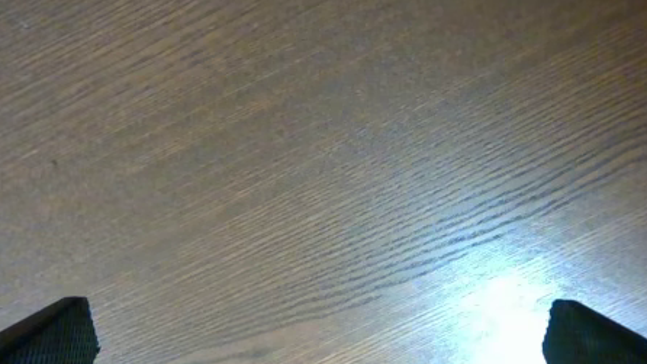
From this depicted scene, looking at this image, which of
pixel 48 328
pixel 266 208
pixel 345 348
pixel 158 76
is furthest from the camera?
pixel 345 348

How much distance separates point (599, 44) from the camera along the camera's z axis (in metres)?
0.27

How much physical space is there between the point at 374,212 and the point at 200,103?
0.12m

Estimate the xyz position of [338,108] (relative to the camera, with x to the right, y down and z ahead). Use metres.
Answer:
(0.009, -0.042, 0.263)

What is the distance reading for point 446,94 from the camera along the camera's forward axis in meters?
0.27

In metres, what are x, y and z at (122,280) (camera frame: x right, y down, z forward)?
(-0.118, 0.057, 0.277)

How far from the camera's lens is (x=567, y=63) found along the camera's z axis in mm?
267

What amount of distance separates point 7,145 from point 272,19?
161 mm

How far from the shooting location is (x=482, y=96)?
0.878ft

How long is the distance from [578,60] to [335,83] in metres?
0.14

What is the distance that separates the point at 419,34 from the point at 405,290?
15.2 centimetres

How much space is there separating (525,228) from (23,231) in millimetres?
294

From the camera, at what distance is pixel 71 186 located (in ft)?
0.86

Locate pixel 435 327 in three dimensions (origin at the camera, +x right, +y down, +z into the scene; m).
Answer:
(0.070, 0.090, 0.300)

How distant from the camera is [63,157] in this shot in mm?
257

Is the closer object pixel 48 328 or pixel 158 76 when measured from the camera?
pixel 48 328

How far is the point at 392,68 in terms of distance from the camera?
26.0cm

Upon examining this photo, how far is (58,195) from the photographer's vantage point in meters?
0.26

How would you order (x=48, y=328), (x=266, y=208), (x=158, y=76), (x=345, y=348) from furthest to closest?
(x=345, y=348), (x=266, y=208), (x=158, y=76), (x=48, y=328)

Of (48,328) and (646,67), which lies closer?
(48,328)

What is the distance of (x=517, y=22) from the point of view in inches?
10.20

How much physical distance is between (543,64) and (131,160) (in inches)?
9.43

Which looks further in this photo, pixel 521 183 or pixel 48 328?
pixel 521 183
